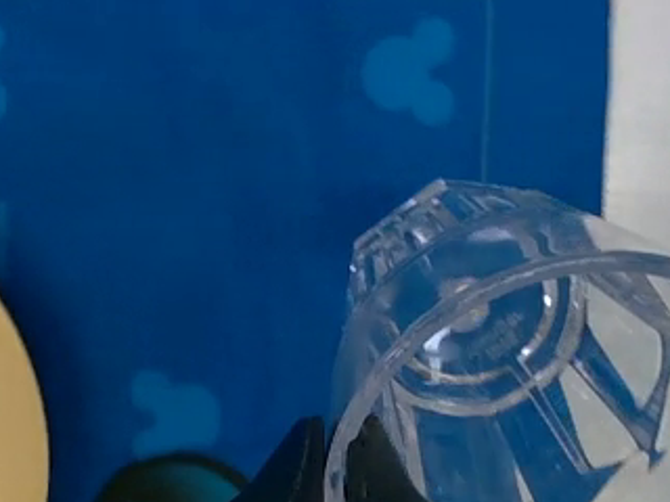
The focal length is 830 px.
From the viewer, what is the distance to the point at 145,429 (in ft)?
0.991

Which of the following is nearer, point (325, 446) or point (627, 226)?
point (325, 446)

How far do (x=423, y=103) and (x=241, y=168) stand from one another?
0.222 feet

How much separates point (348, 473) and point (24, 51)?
232 millimetres

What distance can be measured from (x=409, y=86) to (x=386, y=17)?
25 mm

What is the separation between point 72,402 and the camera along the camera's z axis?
30.1 centimetres

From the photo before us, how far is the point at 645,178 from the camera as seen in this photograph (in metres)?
0.300

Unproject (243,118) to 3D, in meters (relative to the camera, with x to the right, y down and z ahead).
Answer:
(-0.031, -0.046, 0.294)

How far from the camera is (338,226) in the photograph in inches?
11.71

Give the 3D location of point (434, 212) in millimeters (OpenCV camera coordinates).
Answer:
(35, -13, 294)

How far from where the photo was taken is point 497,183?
0.298m

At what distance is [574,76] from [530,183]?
0.132ft

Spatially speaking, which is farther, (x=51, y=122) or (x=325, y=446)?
(x=51, y=122)

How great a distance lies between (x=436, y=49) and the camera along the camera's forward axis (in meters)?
0.293

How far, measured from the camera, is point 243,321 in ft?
0.983

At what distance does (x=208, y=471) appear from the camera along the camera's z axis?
0.998ft

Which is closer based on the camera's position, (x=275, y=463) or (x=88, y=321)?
(x=275, y=463)

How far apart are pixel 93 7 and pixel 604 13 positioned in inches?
6.93

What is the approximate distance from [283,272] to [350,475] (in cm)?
19.3

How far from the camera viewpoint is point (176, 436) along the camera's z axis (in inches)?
11.92

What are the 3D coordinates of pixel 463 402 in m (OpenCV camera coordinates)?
(0.036, 0.043, 0.229)
